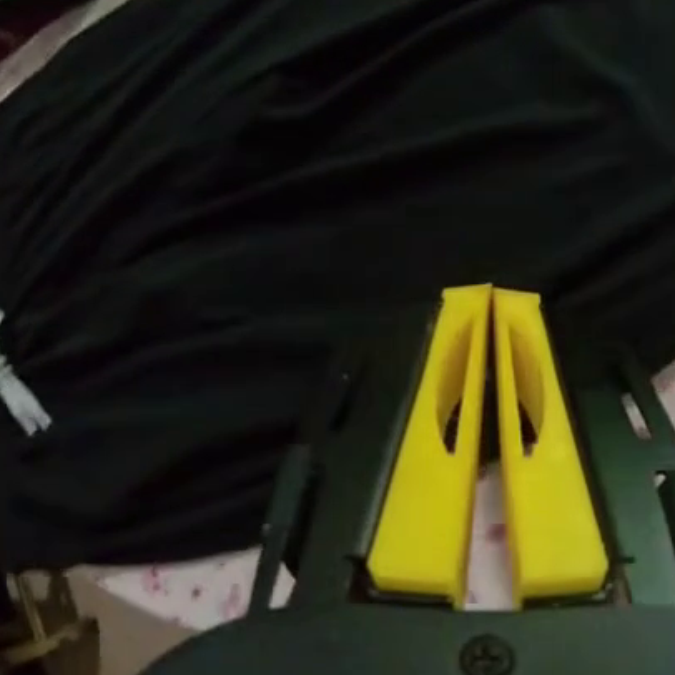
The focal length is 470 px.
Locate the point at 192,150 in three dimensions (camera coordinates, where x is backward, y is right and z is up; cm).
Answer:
(-29.9, -10.2, 11.9)

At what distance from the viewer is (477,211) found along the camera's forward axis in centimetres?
23.9

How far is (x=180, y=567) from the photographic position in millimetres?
270

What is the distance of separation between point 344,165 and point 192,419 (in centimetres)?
16.6

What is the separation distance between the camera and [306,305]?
0.259 meters

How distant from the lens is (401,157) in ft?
0.837

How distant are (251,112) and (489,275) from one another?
0.182 m

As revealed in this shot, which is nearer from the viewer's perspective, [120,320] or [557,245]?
[557,245]

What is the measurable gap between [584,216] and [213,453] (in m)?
0.240

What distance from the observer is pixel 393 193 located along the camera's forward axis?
0.836 ft

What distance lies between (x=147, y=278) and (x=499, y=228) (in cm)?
21.6

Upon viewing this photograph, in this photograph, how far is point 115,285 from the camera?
30.2 cm

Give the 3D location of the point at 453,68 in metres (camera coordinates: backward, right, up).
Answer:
(-0.258, 0.063, 0.168)

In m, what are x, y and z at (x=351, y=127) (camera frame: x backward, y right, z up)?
(-0.267, 0.003, 0.125)

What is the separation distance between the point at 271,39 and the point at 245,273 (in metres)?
0.190

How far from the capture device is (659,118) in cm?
21.4

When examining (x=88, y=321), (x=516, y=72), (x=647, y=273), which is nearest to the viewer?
(x=647, y=273)

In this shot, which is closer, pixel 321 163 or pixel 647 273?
pixel 647 273

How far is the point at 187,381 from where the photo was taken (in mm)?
272

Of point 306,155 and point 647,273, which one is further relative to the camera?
point 306,155

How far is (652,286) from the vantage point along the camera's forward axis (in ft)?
0.650

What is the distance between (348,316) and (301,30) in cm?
22.7

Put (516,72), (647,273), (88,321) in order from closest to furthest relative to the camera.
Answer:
(647,273), (516,72), (88,321)
